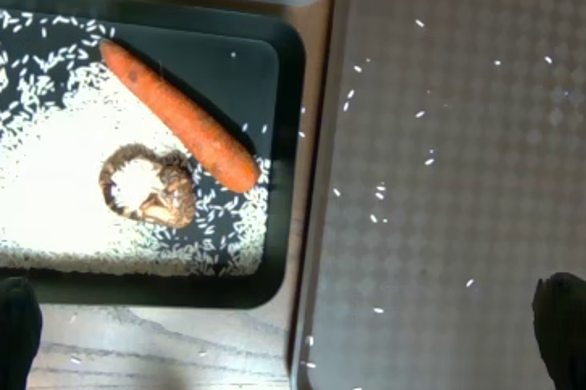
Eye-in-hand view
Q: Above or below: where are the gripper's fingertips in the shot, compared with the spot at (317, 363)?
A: above
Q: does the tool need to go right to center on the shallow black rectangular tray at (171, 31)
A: no
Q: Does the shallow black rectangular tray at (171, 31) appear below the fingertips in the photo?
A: no
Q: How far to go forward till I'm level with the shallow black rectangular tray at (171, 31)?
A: 27.8 centimeters
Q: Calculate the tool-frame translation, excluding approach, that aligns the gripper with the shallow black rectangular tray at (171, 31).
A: 7.9 centimeters to the left, then 3.2 centimeters down
